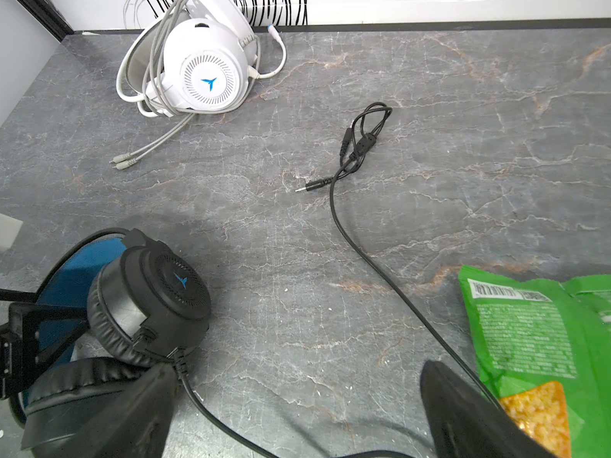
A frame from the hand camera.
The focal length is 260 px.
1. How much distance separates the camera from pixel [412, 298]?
23.4 cm
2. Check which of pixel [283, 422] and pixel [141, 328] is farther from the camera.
pixel [283, 422]
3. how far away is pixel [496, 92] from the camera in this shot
28.7 cm
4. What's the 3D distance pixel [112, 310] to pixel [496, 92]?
41.0 cm
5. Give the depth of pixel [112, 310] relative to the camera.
18.1 cm
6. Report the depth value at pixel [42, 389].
17.1 cm
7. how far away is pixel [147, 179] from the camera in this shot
34.7 cm
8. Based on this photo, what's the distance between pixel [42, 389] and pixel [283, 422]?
17.7 cm
